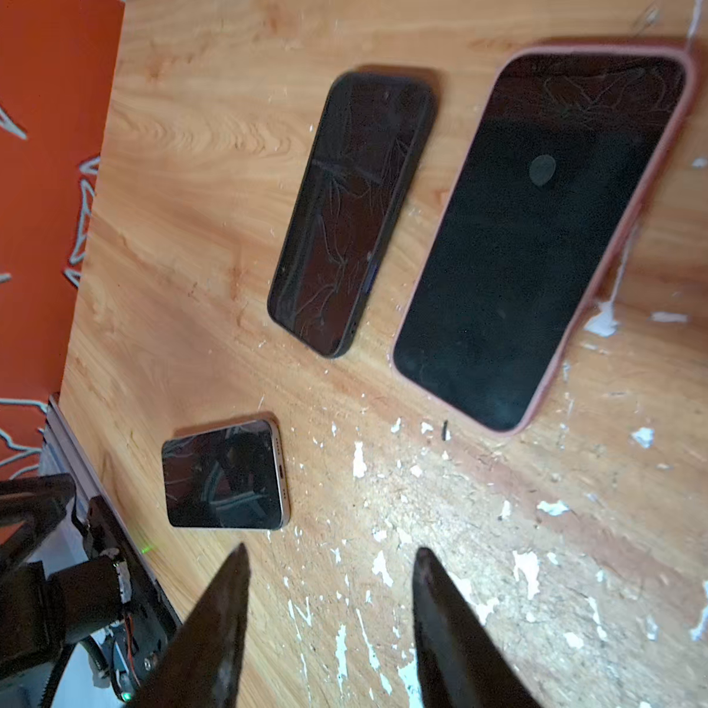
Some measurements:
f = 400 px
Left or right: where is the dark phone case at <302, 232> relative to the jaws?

Left.

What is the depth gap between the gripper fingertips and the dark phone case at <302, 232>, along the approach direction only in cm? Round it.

Approximately 20 centimeters.

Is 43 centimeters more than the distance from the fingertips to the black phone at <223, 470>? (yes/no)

Yes.

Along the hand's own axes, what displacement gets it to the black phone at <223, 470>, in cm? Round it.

Left 8 centimeters / down 13 centimeters / forward 17 centimeters.

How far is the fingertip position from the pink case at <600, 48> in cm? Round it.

Approximately 20 centimeters.

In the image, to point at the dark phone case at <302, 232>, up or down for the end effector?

Up.

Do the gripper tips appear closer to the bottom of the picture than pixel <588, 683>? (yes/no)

No.

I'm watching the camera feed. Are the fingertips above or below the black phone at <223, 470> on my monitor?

Below.

